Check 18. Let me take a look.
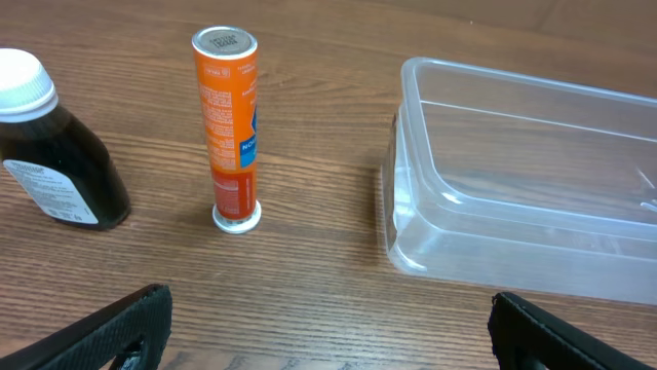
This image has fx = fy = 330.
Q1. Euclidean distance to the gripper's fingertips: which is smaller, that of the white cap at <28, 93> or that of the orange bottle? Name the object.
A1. the orange bottle

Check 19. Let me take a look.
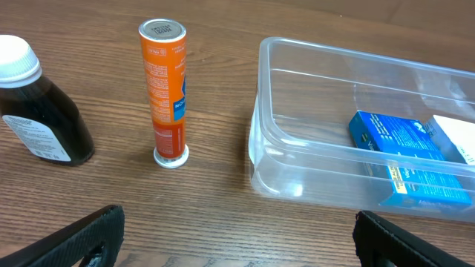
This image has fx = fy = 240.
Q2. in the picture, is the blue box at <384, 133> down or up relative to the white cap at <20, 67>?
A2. down

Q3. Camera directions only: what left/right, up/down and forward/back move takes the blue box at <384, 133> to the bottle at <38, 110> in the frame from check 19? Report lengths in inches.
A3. left 11.9 inches, up 0.6 inches, back 3.8 inches

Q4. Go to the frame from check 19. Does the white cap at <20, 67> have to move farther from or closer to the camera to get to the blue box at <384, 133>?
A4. farther

